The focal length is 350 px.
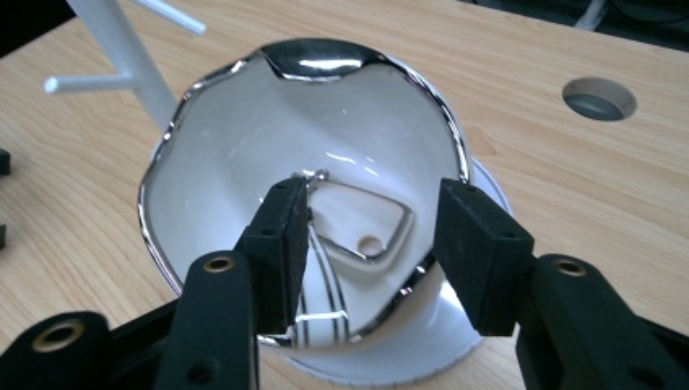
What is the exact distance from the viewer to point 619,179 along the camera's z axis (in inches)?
8.91

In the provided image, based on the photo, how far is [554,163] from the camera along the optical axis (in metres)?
0.24

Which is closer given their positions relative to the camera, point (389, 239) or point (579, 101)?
point (389, 239)

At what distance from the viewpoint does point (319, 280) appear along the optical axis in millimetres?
114

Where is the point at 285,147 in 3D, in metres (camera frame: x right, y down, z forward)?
(-0.032, -0.026, 0.193)

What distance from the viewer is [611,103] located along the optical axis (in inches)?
10.97

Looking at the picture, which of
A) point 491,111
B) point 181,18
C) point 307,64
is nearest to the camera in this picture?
point 307,64

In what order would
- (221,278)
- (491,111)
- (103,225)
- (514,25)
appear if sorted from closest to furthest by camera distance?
(221,278) < (103,225) < (491,111) < (514,25)

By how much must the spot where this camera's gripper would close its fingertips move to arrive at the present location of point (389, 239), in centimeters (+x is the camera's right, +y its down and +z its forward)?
(1.4, 1.6, 6.4)

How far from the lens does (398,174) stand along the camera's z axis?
0.18 metres

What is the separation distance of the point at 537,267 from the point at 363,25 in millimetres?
337

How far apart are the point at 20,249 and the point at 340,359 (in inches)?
9.30

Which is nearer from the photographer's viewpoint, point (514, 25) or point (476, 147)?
point (476, 147)

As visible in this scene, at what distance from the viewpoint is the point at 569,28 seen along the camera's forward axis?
1.042 ft

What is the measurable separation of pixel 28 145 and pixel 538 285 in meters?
0.39

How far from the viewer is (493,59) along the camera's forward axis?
0.30m

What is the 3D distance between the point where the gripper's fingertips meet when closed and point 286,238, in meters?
0.04

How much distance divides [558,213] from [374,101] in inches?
5.66

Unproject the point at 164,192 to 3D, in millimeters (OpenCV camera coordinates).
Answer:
(-77, -1, 151)

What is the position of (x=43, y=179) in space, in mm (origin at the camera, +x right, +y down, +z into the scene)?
(-238, -12, 277)

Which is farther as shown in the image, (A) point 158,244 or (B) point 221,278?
(A) point 158,244

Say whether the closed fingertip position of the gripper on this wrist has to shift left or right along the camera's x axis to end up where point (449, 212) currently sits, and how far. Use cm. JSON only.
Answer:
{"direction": "right", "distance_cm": 1.9}

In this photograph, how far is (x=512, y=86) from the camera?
283mm

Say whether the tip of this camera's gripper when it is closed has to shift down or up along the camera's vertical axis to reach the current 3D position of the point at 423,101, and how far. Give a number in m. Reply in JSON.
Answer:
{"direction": "up", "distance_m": 0.042}

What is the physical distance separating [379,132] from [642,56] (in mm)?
271

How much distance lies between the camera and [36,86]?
0.35m

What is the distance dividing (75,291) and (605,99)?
40.7 centimetres
